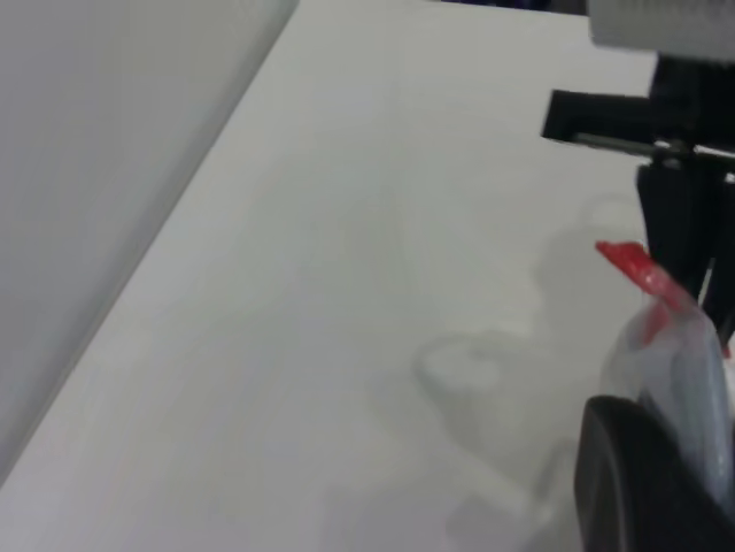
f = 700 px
Could you check which is nearer to the camera, the spot at (44, 328) or the spot at (149, 512)?
Comparing the spot at (44, 328) with the spot at (149, 512), the nearer to the camera is the spot at (149, 512).
Distance of the spot at (160, 273) from the lens?
The depth of the spot at (160, 273) is 46.3cm.
what depth is the spot at (361, 286) at
Measured from the camera, the spot at (361, 286) is 45.3cm away.
depth from camera for the spot at (327, 362)
The camera's distance to the spot at (327, 362) comes out to 41.2cm.
Between the spot at (167, 182) and the spot at (355, 332), which is further from where the shot was taken?
Ranking the spot at (355, 332) and the spot at (167, 182) by depth, the farther comes out as the spot at (167, 182).
Not the pixel distance, the real one: how far is the spot at (361, 286) from the spot at (160, 273)?
As the crow flies, the spot at (361, 286) to the spot at (160, 273) is 13.2cm.
